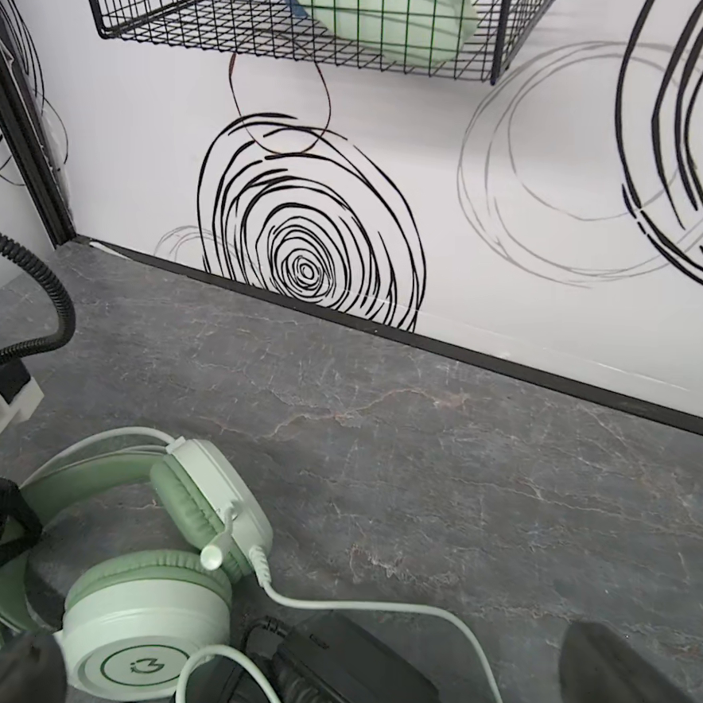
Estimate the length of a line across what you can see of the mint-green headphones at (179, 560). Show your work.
Actual size ≈ 11.4 cm
Edge pixels: (71, 587), (271, 539)
Apparent size = √((271 − 71)² + (587 − 539)²) = 206 px
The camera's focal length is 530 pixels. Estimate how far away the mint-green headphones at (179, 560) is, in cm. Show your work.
Depth = focal length × actual size / apparent size = 530 × 11.4 / 206 = 29.3 cm
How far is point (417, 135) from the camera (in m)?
0.494
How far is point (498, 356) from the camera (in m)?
0.572
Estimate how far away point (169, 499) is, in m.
0.345
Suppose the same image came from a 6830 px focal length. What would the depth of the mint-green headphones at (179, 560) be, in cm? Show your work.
Depth = focal length × actual size / apparent size = 6830 × 11.4 / 206 = 378.0 cm
